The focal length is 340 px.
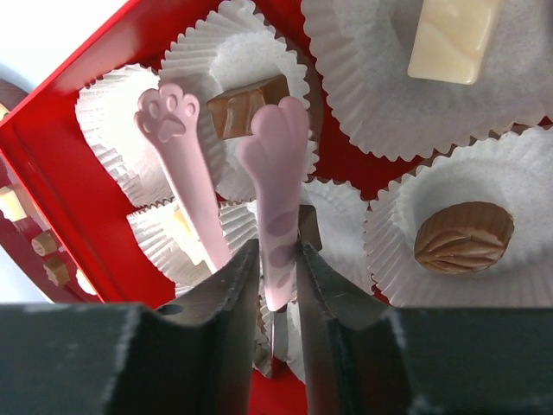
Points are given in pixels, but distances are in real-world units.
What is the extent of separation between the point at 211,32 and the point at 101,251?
152 millimetres

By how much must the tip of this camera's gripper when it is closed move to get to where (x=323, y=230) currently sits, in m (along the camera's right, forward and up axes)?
(0.022, 0.011, 0.007)

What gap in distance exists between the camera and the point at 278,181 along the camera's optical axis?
0.10m

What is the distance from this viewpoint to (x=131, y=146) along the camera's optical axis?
20.4 centimetres

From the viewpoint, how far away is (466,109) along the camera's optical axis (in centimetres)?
9.8

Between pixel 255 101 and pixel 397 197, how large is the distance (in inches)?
2.60

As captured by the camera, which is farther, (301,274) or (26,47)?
(26,47)

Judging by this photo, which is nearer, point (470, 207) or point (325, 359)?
point (325, 359)

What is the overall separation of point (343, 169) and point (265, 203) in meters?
0.04

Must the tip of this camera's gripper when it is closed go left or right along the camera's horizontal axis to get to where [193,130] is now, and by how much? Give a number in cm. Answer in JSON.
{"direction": "left", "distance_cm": 3.7}

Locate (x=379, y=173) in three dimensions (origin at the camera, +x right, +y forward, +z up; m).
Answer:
(0.037, 0.126, 0.014)

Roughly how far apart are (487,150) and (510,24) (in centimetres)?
3.6

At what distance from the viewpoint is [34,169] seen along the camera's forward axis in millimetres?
183

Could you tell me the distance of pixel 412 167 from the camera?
11.6 cm

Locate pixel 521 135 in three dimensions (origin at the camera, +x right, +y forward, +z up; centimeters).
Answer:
(6.8, 9.5, 2.1)

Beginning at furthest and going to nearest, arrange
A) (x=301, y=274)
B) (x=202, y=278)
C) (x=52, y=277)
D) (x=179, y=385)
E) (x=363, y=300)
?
(x=52, y=277), (x=202, y=278), (x=301, y=274), (x=363, y=300), (x=179, y=385)

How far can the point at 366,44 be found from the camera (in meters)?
0.10

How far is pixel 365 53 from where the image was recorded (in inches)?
4.19

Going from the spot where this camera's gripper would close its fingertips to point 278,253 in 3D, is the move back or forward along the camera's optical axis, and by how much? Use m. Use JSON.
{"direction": "back", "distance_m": 0.020}

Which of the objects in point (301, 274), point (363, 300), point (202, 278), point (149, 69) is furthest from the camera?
point (202, 278)

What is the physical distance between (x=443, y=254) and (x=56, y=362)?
0.403 ft

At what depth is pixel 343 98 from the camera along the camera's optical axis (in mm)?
112

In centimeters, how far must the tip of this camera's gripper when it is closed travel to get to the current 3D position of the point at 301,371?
9.8

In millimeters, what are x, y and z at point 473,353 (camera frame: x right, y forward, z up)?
(18, 31, -13)

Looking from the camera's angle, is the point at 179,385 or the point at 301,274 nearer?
the point at 179,385

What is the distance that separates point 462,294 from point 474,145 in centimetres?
6.0

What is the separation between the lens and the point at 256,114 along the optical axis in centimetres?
9.3
